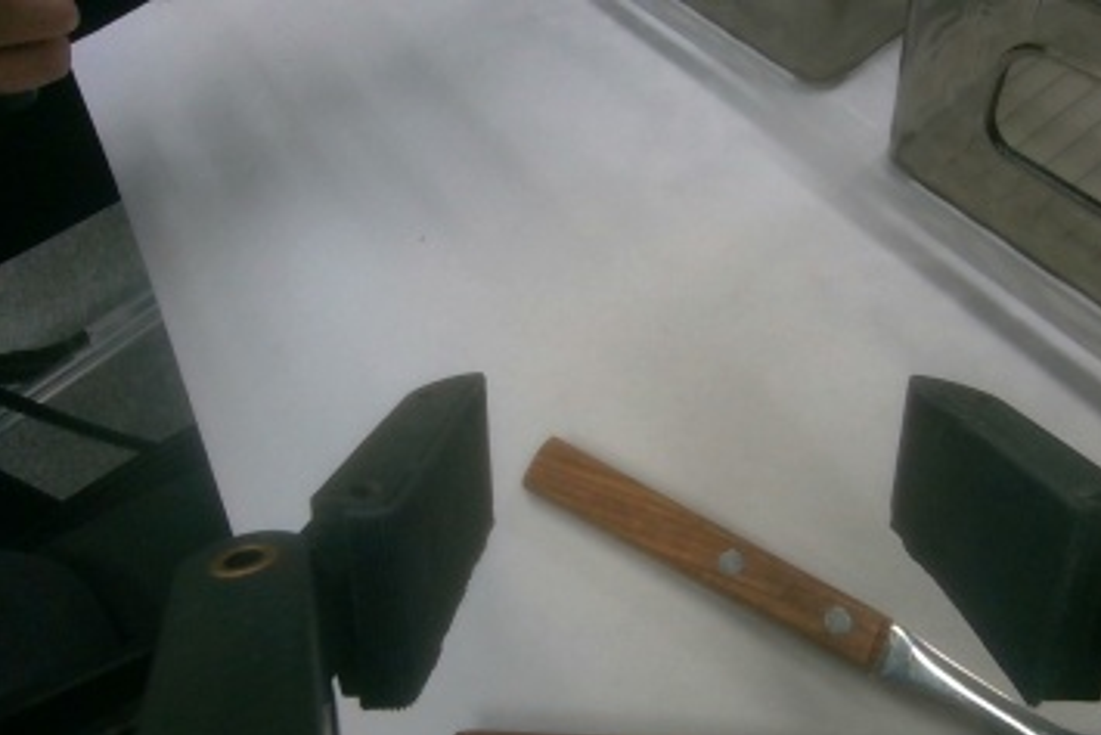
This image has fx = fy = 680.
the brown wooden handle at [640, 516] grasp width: 13 millimeters
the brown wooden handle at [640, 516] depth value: 171 millimeters
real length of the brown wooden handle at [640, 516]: 97 millimeters
